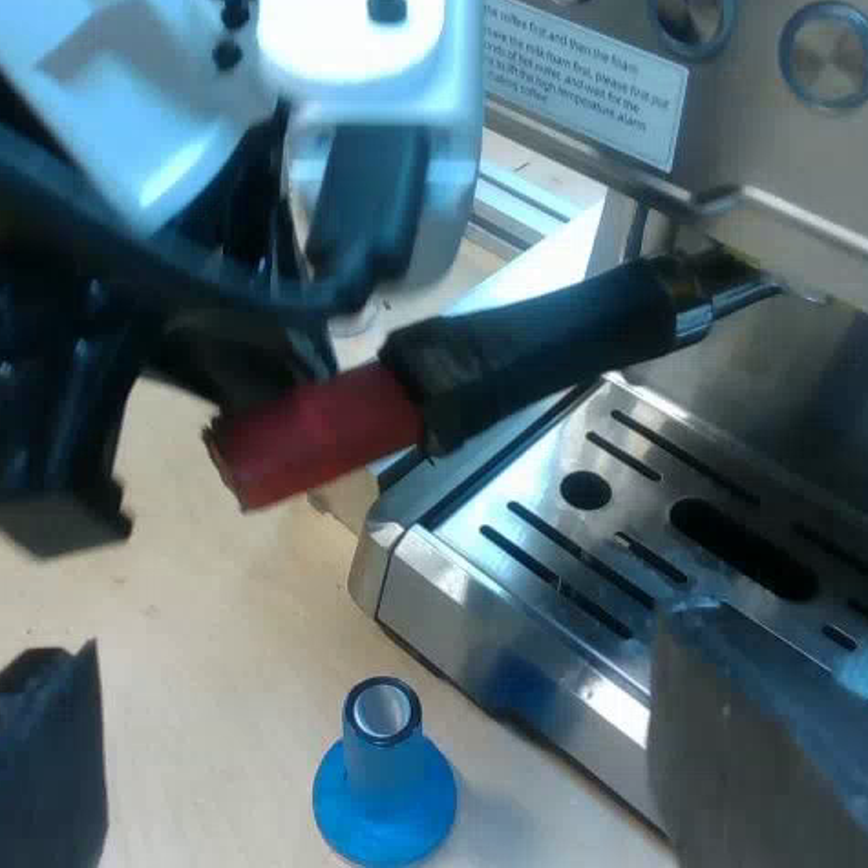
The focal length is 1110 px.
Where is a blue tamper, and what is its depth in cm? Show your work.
Position in the image: (382, 784)
Edge pixels: (317, 772), (454, 772)
Size in pixels = 454 − 317 = 137 px
True size ≈ 4.8 cm
Distance from the camera = focal length × true size ÷ size in pixels = 1110 × 4.8 ÷ 137 = 38.9 cm
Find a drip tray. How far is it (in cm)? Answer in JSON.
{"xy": [611, 521], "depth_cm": 40.8}
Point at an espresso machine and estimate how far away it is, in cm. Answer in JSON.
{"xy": [775, 101], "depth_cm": 21.8}
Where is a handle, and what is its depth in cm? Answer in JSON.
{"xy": [518, 366], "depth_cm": 26.9}
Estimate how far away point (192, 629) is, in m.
0.451
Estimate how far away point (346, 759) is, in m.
0.366
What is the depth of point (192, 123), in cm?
19.5
